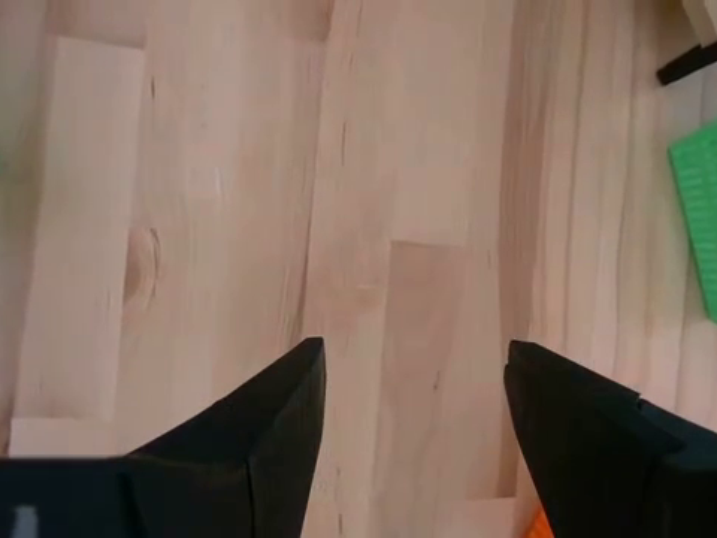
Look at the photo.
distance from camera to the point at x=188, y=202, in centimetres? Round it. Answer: Approximately 26 centimetres
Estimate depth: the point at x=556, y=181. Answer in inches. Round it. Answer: Approximately 12 inches
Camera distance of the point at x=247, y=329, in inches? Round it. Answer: Approximately 10 inches
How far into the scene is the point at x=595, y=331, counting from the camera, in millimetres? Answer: Approximately 306 millimetres
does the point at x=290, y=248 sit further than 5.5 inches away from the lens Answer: Yep
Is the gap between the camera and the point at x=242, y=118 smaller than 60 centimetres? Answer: Yep
